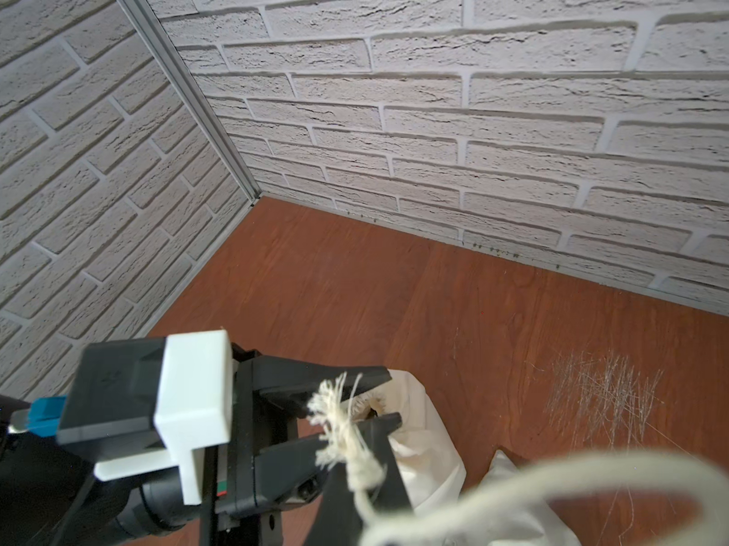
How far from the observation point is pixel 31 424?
0.447ft

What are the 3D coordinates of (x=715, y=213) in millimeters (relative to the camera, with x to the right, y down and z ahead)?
(441, -69, 383)

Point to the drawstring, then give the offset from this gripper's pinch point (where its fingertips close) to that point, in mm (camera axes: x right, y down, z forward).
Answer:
[363, 470], offset (-1, -3, -19)

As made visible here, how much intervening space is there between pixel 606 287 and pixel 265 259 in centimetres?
67.3

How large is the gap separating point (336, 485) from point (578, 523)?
44.8 centimetres

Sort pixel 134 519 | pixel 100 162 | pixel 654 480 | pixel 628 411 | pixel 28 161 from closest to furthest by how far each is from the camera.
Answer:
pixel 134 519
pixel 654 480
pixel 628 411
pixel 28 161
pixel 100 162

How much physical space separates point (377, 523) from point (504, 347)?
490mm

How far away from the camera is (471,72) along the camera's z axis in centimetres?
39.0

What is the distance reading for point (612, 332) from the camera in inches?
18.35

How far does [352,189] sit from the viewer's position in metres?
0.684

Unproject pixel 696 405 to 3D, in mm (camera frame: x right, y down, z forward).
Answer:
(430, 160, 398)

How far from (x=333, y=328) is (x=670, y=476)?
49.5cm

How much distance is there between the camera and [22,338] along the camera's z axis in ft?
1.861

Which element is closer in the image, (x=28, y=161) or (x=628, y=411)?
(x=628, y=411)

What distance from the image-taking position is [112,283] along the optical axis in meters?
0.672

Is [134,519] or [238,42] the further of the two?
[238,42]

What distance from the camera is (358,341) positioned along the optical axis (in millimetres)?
557

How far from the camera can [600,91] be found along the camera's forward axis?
13.53 inches
